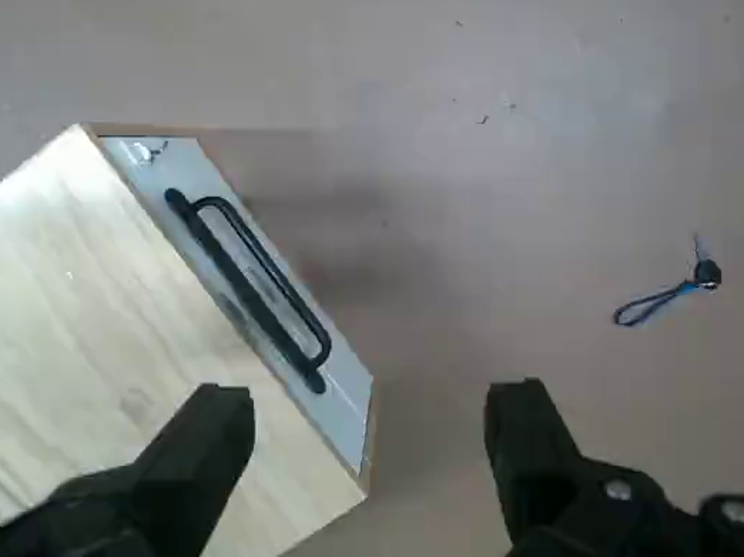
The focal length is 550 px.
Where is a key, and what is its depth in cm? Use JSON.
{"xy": [672, 292], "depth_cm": 60.6}
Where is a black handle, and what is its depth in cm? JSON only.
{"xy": [248, 292], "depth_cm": 44.5}
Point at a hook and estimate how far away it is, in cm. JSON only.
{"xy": [140, 153], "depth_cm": 43.0}
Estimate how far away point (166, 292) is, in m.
0.39
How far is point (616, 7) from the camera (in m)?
0.56
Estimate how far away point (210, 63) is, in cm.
57.6
